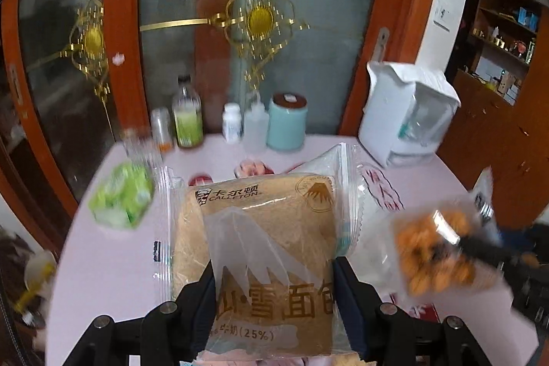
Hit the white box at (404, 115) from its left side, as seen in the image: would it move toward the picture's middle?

no

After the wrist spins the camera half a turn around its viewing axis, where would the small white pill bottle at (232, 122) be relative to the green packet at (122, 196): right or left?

left

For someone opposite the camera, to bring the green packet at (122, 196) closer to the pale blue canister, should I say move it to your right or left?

left

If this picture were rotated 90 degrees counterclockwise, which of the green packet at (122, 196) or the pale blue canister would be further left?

the pale blue canister

